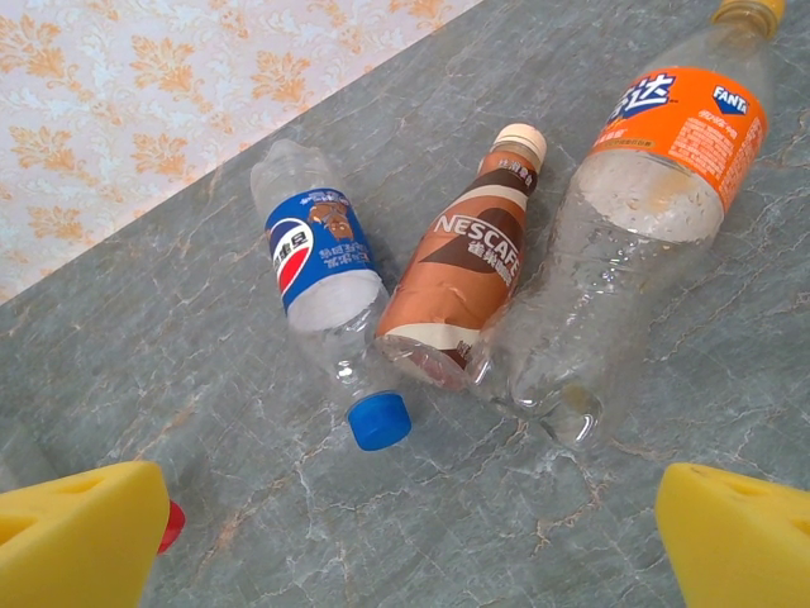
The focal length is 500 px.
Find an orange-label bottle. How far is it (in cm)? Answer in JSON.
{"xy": [690, 117], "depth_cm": 21.2}
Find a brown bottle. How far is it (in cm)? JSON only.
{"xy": [462, 272], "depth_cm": 24.1}
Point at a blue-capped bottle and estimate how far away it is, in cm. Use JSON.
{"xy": [330, 284], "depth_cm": 28.2}
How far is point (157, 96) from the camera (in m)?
0.427
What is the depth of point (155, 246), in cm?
47.5
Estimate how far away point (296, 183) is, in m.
0.332
